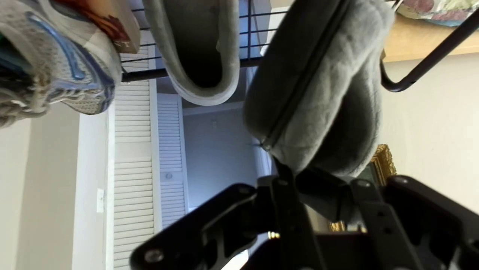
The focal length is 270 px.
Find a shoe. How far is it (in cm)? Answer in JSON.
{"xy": [197, 40], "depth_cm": 32.0}
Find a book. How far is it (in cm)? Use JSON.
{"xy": [109, 12], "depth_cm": 26.4}
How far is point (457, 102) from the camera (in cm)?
111.0
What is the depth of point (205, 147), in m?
3.016
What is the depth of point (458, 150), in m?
1.070
